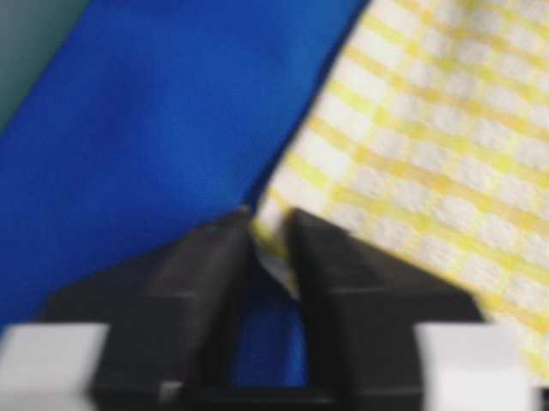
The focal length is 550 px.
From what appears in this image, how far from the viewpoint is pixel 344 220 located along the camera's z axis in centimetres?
17.2

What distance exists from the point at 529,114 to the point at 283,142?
78 millimetres

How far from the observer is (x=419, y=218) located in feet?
0.562

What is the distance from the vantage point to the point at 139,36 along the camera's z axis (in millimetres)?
182

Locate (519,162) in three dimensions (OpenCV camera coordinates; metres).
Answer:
(0.083, -0.013, 0.177)

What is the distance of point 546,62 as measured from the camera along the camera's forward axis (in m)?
0.176

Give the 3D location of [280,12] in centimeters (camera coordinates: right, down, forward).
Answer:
(0.5, -6.4, 18.5)

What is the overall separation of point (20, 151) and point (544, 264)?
165 millimetres

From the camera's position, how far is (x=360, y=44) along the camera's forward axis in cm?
18.7

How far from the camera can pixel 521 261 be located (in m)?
0.168

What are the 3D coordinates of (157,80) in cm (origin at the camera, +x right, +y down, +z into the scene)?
(-3.4, -3.9, 17.4)

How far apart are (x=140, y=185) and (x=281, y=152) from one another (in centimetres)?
4.7

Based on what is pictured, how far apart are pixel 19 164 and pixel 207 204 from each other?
6.0 cm

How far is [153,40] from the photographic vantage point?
181 mm

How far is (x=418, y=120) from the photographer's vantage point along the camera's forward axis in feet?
0.598

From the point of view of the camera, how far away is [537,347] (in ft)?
0.529

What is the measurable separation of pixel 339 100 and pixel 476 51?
0.048m
